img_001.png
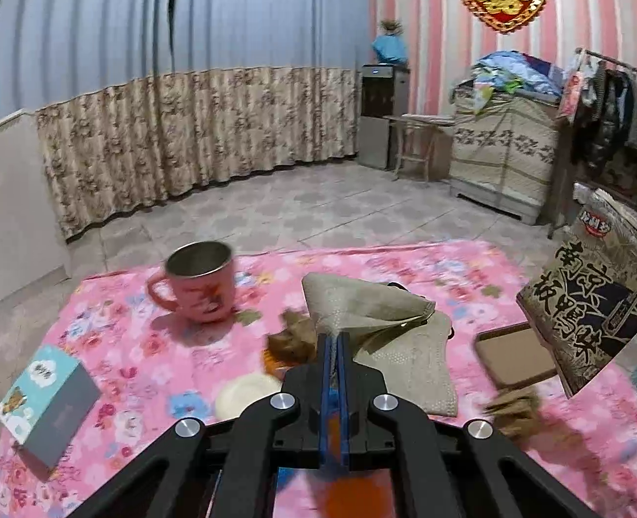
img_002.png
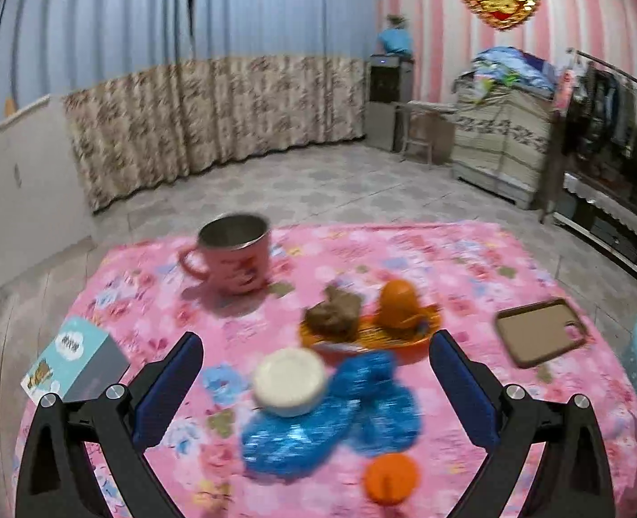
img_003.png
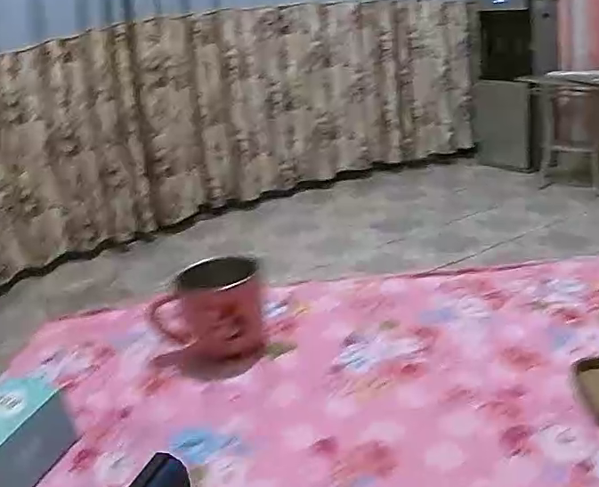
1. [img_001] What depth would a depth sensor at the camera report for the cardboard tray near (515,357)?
Approximately 255 millimetres
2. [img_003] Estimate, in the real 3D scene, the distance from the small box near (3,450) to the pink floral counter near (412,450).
Approximately 277 millimetres
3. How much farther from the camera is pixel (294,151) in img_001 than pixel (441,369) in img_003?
2239 millimetres
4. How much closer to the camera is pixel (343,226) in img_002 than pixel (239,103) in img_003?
2126 millimetres
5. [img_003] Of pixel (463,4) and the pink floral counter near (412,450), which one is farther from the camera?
Pixel (463,4)
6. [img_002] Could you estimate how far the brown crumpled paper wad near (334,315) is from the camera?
Approximately 225 millimetres
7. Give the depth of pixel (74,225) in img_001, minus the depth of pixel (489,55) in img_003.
-1245 millimetres
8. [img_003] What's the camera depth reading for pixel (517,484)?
Approximately 278 millimetres
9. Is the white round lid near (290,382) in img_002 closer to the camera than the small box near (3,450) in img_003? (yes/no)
Yes
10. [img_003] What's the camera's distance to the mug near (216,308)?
Approximately 442 millimetres
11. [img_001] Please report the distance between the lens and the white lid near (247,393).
Approximately 216 millimetres
